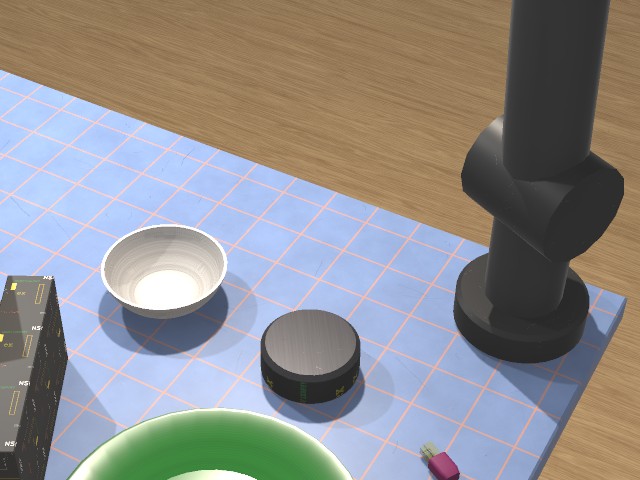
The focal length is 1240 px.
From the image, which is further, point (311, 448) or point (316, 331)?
point (316, 331)

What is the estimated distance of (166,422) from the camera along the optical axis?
99.8 centimetres

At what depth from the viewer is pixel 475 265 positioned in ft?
3.669

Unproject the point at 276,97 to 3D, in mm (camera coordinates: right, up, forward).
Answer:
(-103, 337, 2920)

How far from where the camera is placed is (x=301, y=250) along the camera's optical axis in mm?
1182

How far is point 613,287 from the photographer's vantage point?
2.453 m

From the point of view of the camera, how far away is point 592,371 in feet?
3.600

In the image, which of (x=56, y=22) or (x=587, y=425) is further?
(x=56, y=22)

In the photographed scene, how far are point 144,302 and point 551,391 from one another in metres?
0.370

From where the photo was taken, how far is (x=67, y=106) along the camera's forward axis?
4.430ft

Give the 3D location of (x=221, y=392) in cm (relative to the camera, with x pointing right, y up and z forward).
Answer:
(-8.3, -12.9, 104.6)

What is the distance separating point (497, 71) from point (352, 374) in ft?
6.853

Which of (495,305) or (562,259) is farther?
(495,305)

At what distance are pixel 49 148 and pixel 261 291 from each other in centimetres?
31.2

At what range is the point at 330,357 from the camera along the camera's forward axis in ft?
3.381

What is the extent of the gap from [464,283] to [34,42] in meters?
2.215

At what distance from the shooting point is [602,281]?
2.465 meters
